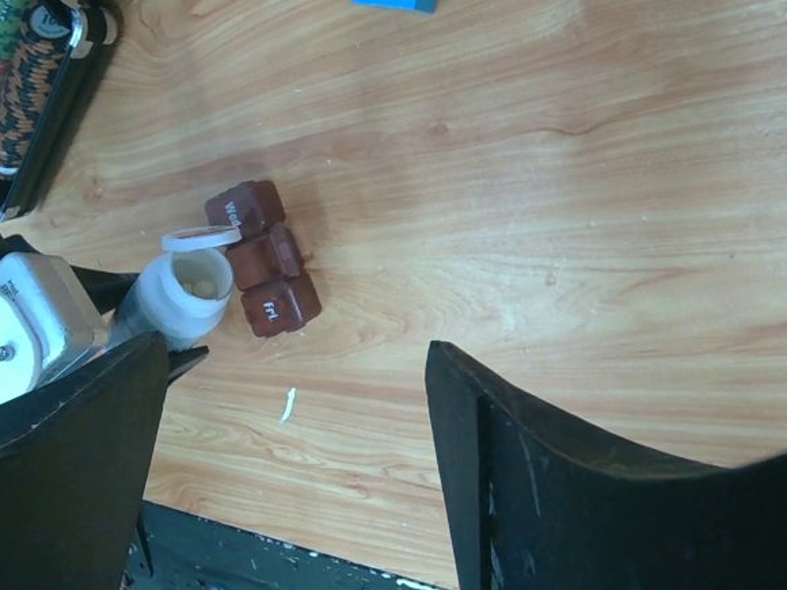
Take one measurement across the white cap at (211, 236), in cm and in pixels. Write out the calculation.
Real size ≈ 4.2 cm
Opposite edges: (161, 244), (239, 232)
Apparent size = √((239 - 161)² + (244 - 232)²) = 79 px
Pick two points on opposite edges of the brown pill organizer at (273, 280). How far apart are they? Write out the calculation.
Real size ≈ 8.5 cm
Opposite edges: (235, 187), (292, 330)
Apparent size = √((292 - 235)² + (330 - 187)²) = 154 px
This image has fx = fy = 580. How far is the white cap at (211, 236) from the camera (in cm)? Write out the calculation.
Depth = focal length · real size / apparent size = 580 · 4.2 / 79 = 30.8 cm
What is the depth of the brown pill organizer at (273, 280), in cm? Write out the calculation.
Depth = focal length · real size / apparent size = 580 · 8.5 / 154 = 32.0 cm
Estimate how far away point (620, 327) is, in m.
0.24
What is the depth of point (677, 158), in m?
0.22
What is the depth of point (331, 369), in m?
0.35
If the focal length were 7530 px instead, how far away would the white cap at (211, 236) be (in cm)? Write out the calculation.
Depth = focal length · real size / apparent size = 7530 · 4.2 / 79 = 400.3 cm
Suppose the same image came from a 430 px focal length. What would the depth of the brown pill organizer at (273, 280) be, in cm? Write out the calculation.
Depth = focal length · real size / apparent size = 430 · 8.5 / 154 = 23.7 cm
